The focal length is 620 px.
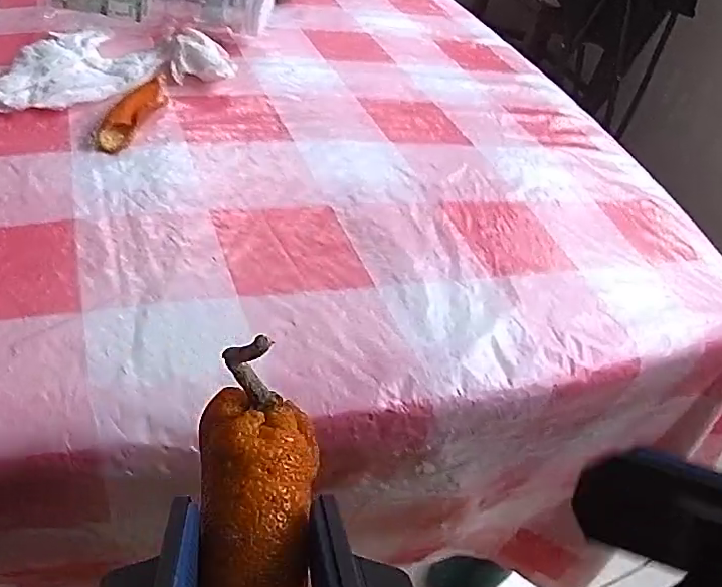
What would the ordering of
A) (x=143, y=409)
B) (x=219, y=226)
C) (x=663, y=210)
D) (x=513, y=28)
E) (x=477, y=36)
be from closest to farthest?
(x=143, y=409)
(x=219, y=226)
(x=663, y=210)
(x=477, y=36)
(x=513, y=28)

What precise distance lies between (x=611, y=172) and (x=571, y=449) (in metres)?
0.185

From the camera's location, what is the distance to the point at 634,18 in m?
1.087

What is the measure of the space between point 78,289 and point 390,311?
11.6 cm

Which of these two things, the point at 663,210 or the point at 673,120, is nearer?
the point at 663,210

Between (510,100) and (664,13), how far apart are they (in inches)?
36.39

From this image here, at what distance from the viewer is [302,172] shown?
0.292 m

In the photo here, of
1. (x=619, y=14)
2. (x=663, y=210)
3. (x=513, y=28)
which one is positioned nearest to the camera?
(x=663, y=210)

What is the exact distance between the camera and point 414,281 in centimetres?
25.4

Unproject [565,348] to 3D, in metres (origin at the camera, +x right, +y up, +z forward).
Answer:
(0.086, -0.021, 0.248)

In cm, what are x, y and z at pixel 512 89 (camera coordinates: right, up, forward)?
(11.8, 15.4, 44.2)

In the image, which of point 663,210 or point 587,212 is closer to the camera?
point 587,212

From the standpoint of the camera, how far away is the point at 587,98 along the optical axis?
1.375 m

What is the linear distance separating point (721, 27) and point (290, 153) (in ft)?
4.513

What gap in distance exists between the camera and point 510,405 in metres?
0.229

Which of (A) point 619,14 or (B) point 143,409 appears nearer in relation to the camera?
(B) point 143,409

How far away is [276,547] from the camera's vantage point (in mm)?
107

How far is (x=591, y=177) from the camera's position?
369mm

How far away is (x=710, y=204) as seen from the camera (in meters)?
1.329

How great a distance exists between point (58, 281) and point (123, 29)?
9.57 inches

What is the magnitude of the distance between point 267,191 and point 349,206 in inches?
1.47

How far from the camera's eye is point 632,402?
0.931ft

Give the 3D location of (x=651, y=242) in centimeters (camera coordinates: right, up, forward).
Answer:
(17.1, 3.3, 33.4)
